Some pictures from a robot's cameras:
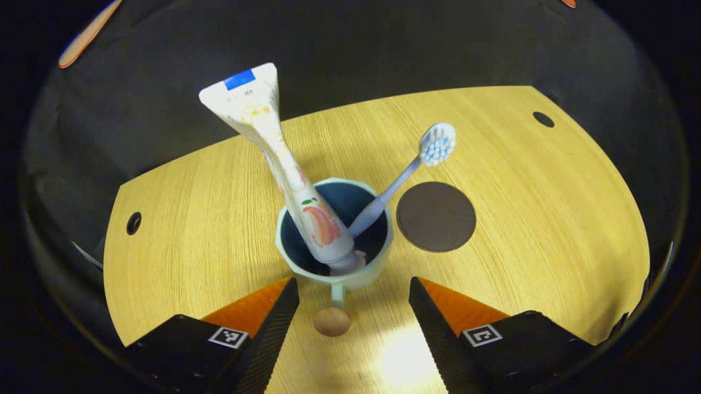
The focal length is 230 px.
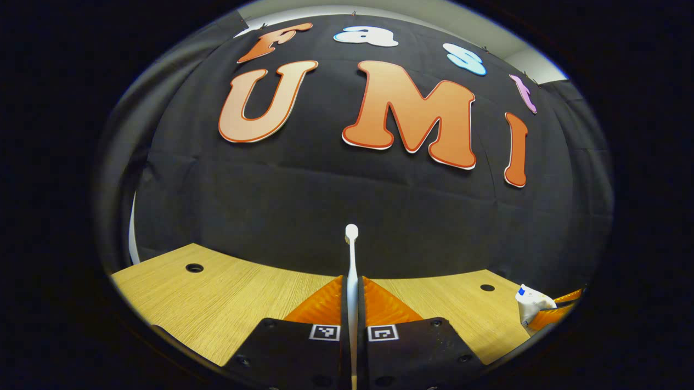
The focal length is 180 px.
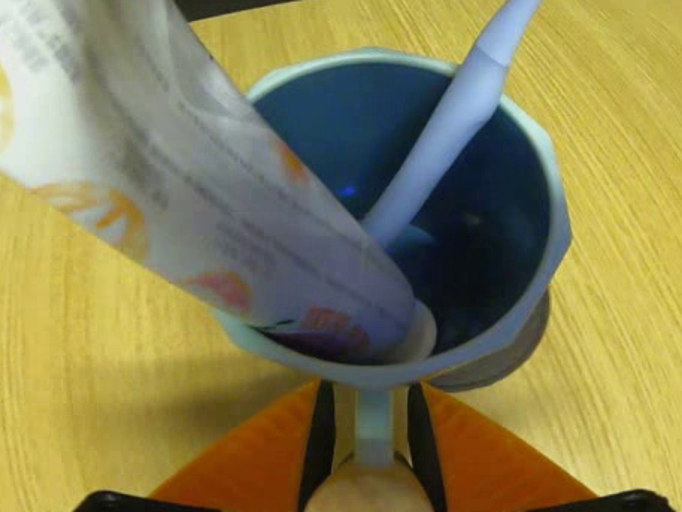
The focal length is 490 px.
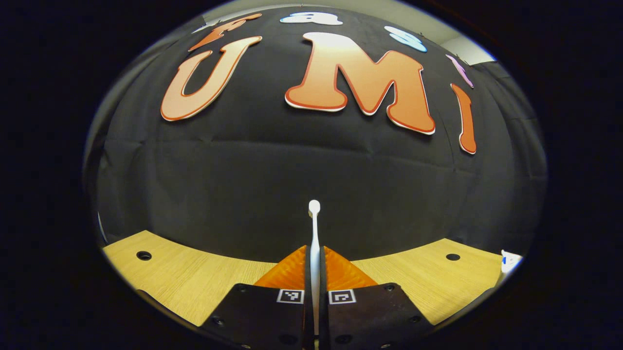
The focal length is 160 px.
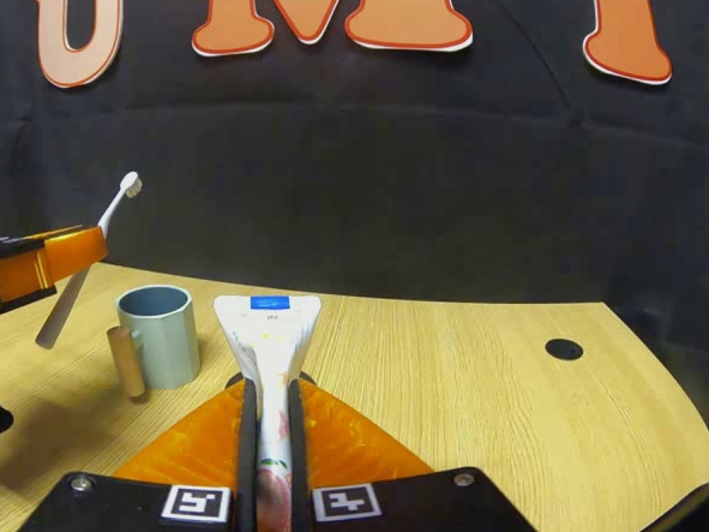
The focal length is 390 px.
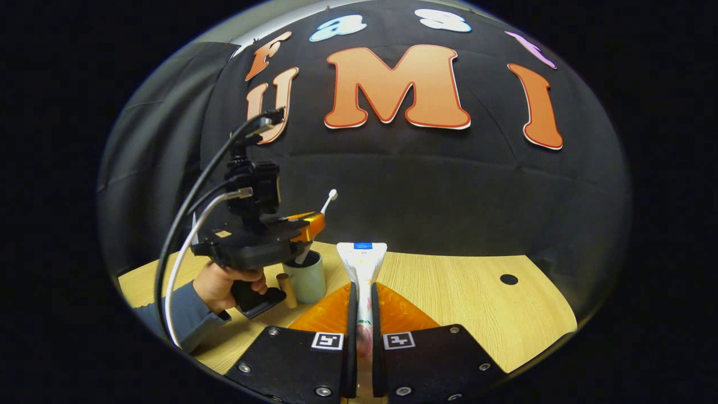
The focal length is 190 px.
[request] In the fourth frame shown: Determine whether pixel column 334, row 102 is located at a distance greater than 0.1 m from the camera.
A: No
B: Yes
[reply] B
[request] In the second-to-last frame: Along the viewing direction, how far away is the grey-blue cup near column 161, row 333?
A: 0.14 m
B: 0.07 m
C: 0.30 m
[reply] C
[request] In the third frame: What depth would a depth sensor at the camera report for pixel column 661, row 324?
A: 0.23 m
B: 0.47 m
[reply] A
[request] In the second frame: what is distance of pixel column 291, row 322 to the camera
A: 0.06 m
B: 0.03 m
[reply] A
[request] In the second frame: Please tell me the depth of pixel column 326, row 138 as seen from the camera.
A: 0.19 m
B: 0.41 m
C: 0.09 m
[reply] B
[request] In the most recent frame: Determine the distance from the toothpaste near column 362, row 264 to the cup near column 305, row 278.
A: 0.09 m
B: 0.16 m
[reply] B
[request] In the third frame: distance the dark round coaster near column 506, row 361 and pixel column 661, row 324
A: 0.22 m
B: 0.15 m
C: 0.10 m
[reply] C
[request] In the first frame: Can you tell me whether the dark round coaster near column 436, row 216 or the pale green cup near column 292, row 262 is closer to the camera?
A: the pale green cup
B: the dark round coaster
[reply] A
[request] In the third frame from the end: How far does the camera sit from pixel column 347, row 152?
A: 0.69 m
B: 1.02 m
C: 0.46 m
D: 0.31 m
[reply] D
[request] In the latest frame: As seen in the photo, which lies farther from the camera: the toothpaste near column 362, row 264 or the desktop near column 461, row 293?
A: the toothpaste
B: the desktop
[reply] B
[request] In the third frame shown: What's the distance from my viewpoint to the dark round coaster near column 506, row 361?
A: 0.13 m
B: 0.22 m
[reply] B
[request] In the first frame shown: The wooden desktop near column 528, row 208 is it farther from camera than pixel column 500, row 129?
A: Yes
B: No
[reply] B
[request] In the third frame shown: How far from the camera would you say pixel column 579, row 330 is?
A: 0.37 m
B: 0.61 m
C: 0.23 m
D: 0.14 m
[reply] C
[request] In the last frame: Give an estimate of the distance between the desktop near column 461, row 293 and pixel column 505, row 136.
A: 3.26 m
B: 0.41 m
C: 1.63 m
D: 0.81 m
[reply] B
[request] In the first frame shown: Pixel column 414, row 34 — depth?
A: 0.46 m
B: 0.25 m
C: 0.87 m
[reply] B
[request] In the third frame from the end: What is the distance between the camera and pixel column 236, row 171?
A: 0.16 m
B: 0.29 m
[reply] B
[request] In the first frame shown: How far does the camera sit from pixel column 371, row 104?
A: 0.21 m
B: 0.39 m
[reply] B
